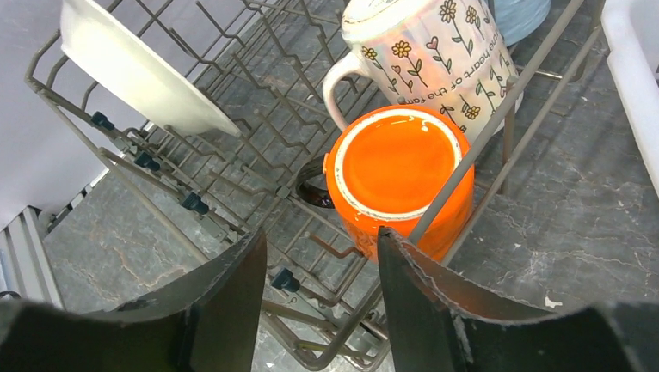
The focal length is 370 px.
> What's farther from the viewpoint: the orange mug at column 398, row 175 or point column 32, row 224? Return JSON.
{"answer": "point column 32, row 224"}
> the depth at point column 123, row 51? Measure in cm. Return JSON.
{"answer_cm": 25.5}
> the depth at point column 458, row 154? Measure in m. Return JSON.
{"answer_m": 0.200}
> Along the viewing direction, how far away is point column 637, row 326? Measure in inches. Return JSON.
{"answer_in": 1.3}
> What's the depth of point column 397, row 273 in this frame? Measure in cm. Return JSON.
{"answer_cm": 10.4}
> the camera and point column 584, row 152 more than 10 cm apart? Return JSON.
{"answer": true}
